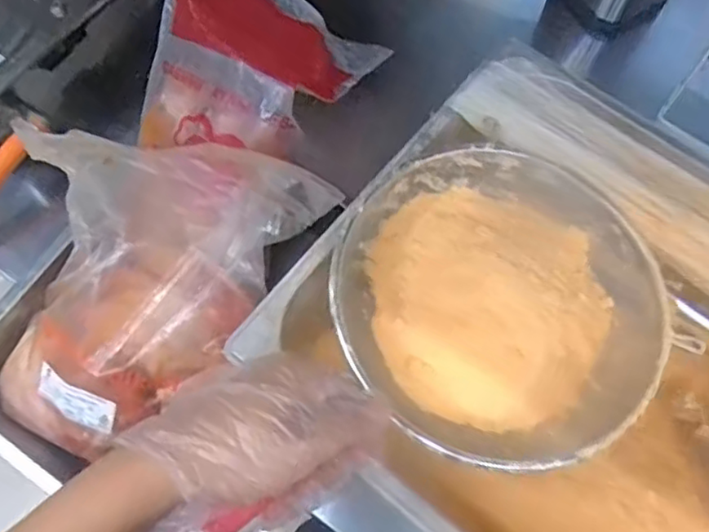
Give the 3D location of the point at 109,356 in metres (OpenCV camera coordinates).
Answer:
(-0.172, 0.063, 0.451)

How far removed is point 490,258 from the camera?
0.436 metres

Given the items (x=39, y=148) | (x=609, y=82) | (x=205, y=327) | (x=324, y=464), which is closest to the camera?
(x=324, y=464)

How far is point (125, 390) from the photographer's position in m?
0.456

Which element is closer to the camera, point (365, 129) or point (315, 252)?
point (315, 252)

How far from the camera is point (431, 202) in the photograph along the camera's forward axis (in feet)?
1.548

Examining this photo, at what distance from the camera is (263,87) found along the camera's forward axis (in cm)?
46.4

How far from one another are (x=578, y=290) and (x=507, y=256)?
57mm

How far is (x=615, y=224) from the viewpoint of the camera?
0.453 meters

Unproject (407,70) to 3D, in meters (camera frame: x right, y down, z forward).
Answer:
(0.071, -0.262, 0.865)

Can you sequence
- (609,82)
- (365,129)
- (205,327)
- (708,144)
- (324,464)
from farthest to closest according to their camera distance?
1. (365,129)
2. (609,82)
3. (708,144)
4. (205,327)
5. (324,464)

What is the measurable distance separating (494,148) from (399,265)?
0.349 feet

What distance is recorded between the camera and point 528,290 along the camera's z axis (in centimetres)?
42.9

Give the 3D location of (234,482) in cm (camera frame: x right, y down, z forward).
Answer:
(-6.2, 11.2, 33.1)

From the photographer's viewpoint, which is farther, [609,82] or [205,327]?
[609,82]

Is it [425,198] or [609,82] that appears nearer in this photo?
[425,198]

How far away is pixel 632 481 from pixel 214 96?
17.53 inches

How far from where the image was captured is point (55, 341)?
0.488 meters

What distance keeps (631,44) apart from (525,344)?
0.470 m

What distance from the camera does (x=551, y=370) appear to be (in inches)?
16.87

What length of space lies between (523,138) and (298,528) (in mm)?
1022

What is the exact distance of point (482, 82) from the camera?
0.479m

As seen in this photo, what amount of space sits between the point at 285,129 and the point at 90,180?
14.9 centimetres
